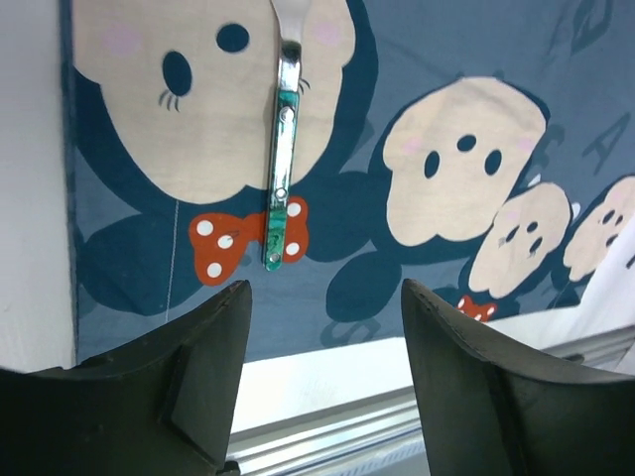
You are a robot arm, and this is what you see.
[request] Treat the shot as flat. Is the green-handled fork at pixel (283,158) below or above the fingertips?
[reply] Above
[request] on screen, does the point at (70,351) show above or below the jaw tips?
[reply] Below
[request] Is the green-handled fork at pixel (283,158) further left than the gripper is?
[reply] Yes
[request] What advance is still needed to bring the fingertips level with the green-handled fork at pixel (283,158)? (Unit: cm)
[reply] 9.4
